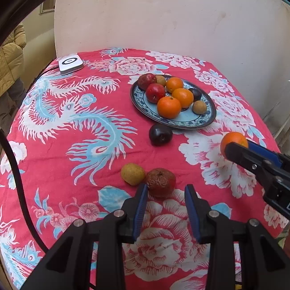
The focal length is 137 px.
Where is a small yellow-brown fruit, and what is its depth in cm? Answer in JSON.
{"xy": [132, 173], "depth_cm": 12.5}
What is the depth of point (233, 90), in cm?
33.8
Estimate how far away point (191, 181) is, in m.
0.157
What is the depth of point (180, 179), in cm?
15.4
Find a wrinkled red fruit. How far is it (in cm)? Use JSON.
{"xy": [161, 182], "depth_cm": 12.2}
